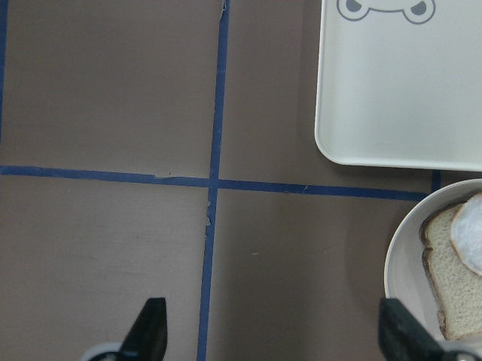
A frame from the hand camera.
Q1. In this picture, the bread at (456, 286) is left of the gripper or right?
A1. Right.

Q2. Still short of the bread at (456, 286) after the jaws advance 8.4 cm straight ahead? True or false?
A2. True.

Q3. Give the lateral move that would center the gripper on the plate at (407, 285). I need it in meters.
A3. 0.162 m right.

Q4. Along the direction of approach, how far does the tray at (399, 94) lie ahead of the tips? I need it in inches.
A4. 9.0 in.

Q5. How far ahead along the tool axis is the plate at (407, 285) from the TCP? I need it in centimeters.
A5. 20.7 cm.

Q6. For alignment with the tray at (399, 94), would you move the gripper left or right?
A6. Right.

